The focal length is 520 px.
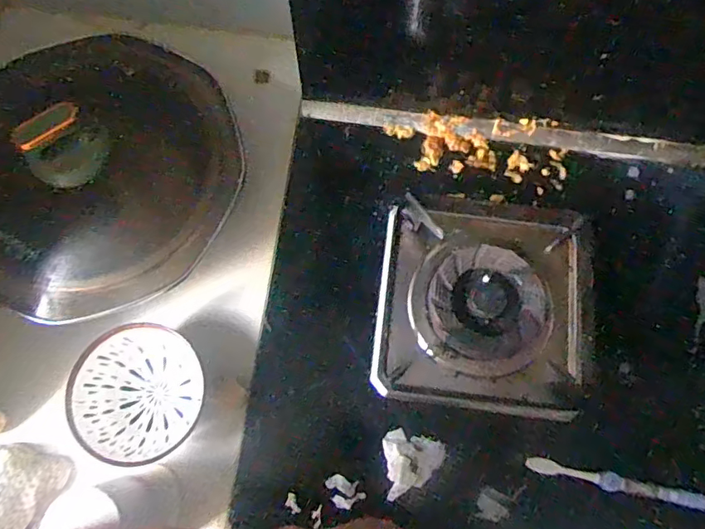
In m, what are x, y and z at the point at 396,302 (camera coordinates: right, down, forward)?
(0.048, 0.042, 0.575)

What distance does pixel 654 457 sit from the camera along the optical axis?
0.522 m

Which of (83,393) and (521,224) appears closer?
(83,393)

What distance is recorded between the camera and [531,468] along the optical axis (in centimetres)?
51.8

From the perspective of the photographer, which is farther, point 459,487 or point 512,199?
point 512,199

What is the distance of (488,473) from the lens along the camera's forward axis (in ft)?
1.703

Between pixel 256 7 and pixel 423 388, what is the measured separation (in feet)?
1.575

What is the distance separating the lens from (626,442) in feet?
1.718

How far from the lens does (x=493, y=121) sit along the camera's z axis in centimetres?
62.8

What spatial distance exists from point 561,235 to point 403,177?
0.194 metres

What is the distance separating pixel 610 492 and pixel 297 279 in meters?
0.382

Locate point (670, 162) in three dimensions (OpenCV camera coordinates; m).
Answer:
(0.378, -0.121, 0.620)

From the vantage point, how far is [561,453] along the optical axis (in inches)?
20.49

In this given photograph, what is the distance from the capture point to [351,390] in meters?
0.548

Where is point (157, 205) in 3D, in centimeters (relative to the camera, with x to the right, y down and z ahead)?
(-17.9, -5.4, 47.7)

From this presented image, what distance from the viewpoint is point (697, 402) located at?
546mm

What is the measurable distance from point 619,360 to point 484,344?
144mm

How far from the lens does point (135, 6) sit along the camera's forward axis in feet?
1.719

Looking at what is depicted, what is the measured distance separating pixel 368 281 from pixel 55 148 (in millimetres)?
327

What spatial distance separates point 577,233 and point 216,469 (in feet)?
1.537

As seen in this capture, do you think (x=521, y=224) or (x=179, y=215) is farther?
(x=521, y=224)
